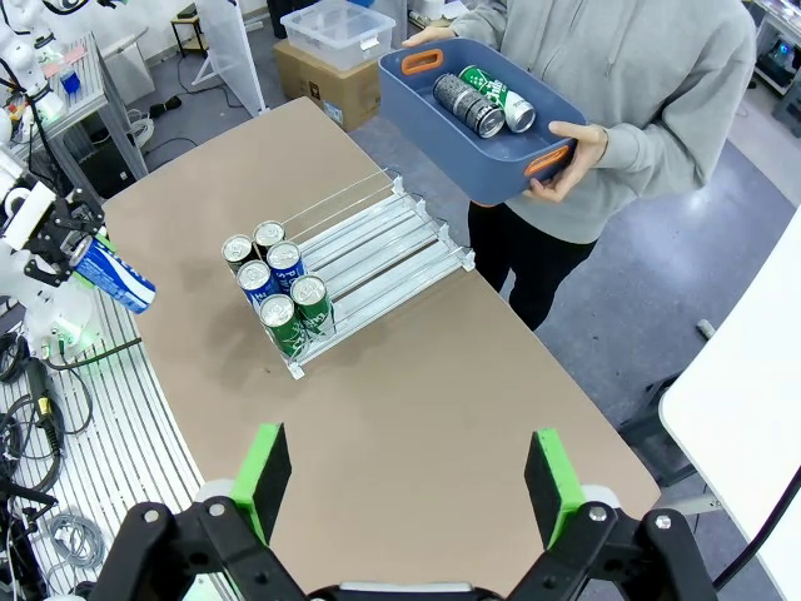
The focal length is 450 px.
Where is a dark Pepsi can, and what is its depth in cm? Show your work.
Pixel: (284, 262)
Opposite edges: (272, 273), (300, 259)
Apparent size = √((300 - 272)² + (273 - 259)²) = 31 px
Physical size ≈ 4.7 cm
Distance = focal length × physical size / apparent size = 450 × 4.7 / 31 = 68.2 cm
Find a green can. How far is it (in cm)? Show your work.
Pixel: (282, 324)
Opposite edges: (269, 333), (298, 319)
Apparent size = √((298 - 269)² + (333 - 319)²) = 32 px
Physical size ≈ 4.7 cm
Distance = focal length × physical size / apparent size = 450 × 4.7 / 32 = 66.1 cm
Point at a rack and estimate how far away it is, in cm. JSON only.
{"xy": [384, 253], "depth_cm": 82.6}
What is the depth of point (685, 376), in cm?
72.2
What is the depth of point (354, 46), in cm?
182.3
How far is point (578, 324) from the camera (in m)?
1.755
